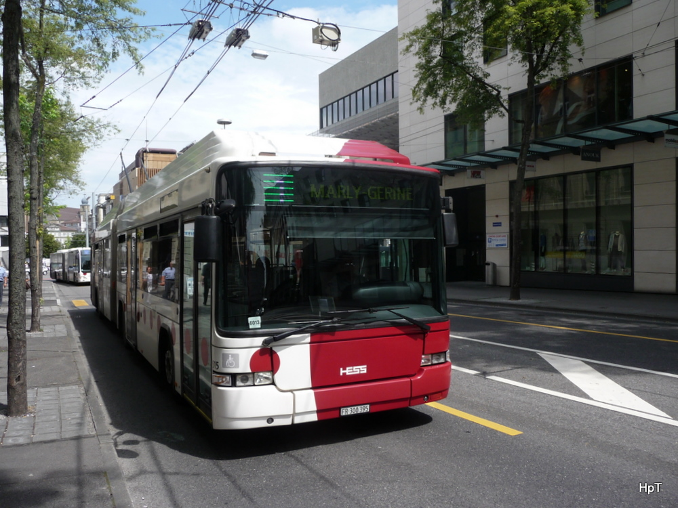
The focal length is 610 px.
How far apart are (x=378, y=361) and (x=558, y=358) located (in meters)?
4.85

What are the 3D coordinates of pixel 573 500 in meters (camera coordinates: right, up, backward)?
(1.57, -1.65, -4.09)

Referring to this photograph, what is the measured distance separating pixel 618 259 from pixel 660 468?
1852cm

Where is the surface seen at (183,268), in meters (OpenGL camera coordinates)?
(-1.65, -0.15, -6.46)

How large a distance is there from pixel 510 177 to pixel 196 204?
2240cm

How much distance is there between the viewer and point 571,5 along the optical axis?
1736cm

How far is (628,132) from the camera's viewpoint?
19.9 metres

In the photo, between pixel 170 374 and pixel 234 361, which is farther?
pixel 170 374

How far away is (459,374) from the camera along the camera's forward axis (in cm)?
822

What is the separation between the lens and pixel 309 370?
5172mm

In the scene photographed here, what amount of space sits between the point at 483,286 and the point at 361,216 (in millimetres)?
22628

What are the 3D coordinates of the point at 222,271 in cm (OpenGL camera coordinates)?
(-96, -14, -505)

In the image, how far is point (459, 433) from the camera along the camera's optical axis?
5656 millimetres

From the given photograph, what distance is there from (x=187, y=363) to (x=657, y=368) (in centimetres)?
630

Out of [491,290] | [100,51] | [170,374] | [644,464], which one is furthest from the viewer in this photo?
[491,290]

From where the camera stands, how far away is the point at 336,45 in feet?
41.1

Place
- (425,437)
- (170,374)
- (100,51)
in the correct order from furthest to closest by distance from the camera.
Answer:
1. (100,51)
2. (170,374)
3. (425,437)

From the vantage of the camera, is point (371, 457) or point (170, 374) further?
point (170, 374)

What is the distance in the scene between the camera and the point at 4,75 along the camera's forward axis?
6.50 m

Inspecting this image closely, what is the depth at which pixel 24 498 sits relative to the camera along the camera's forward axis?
420cm

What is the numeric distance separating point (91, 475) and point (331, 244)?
2625 mm

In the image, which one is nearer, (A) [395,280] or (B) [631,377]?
(A) [395,280]

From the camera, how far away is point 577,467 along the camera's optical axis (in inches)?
185
